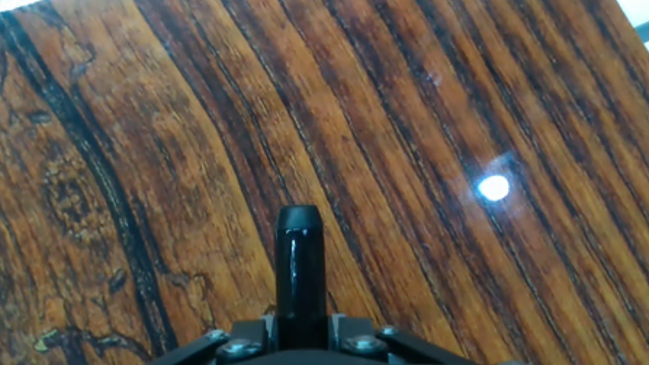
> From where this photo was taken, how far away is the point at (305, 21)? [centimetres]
32.4 cm
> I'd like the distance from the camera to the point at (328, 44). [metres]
0.323 m
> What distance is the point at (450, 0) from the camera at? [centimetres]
33.1 cm
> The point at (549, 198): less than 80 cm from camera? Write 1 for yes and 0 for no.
1
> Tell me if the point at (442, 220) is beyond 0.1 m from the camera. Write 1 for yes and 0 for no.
1
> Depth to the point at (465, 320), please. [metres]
0.310 m
